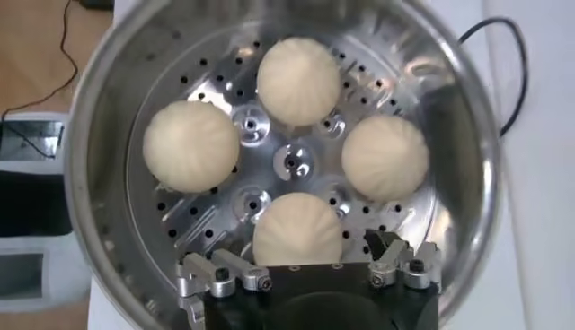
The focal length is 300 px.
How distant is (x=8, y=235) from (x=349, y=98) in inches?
35.73

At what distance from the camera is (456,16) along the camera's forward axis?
497 mm

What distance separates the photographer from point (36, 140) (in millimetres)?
884

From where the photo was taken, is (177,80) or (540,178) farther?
(540,178)

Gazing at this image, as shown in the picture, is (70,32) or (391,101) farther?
(70,32)

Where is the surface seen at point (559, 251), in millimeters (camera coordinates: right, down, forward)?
(347, 104, 378)

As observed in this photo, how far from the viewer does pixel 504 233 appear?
0.45 metres

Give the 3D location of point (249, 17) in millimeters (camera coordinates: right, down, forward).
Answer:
(-37, -141, 270)

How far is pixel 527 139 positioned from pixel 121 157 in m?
0.51

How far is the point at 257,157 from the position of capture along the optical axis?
0.27 metres

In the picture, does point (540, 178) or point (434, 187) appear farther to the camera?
point (540, 178)

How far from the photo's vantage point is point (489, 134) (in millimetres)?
225

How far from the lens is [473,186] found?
227mm

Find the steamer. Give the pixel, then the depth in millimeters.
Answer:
[108,108], 212 millimeters

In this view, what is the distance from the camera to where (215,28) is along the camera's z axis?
0.27 meters

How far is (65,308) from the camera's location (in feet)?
3.00

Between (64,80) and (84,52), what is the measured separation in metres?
0.13

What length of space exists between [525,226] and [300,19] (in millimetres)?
424
